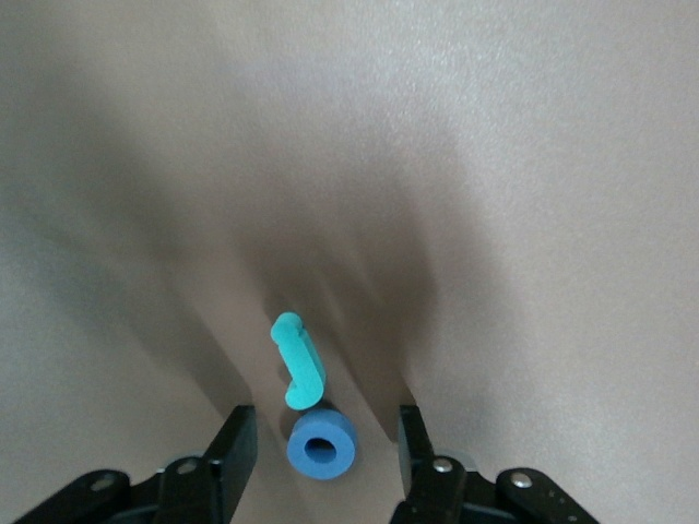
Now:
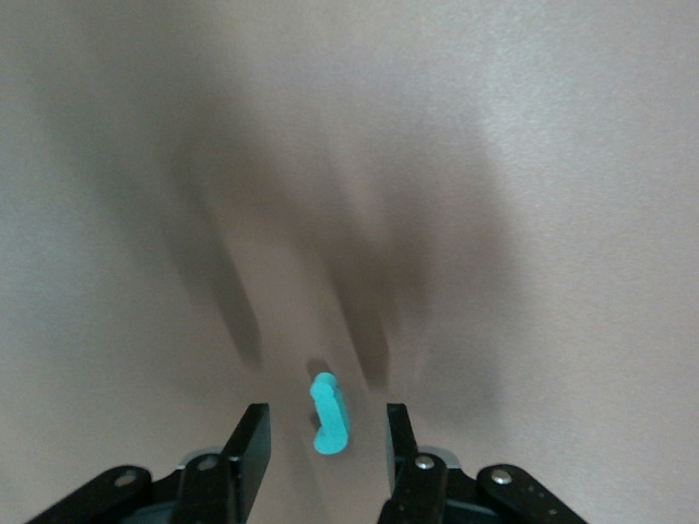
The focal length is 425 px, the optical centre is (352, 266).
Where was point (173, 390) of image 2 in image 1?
[111, 366]
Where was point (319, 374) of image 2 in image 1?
[280, 316]
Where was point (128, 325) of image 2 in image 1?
[44, 295]
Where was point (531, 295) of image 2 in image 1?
[511, 177]
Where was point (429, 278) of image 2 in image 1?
[391, 176]
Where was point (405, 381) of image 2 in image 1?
[382, 308]
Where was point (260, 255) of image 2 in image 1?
[188, 180]
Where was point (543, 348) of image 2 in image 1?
[534, 241]
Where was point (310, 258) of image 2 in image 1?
[248, 173]
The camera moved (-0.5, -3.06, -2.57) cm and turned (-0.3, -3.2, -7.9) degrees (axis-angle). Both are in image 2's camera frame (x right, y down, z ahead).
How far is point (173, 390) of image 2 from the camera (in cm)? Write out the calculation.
In image 1: (111, 366)
Lens distortion: small
Corrected for the turn = (111, 366) rotated by (0.3, 3.2, 7.9) degrees = (131, 329)
Parallax in y = 329 − 390 = -61 px
Pixels from centre = 329 − 266 = 63 px
Depth = (focal length × move down − pixels from centre × move ahead) / parallax = (425 × (-3.06) − 63 × (-2.57)) / (-61) = (-1300.5 − (-161.91)) / (-61) = -1138.59 / (-61) = 18.7 cm
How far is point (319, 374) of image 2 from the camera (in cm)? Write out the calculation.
In image 1: (280, 316)
Lens distortion: small
Corrected for the turn = (280, 316) rotated by (0.3, 3.2, 7.9) degrees = (298, 305)
Parallax in y = 305 − 374 = -69 px
Pixels from centre = 305 − 266 = 39 px
Depth = (focal length × move down − pixels from centre × move ahead) / parallax = (425 × (-3.06) − 39 × (-2.57)) / (-69) = (-1300.5 − (-100.23)) / (-69) = -1200.27 / (-69) = 17.4 cm
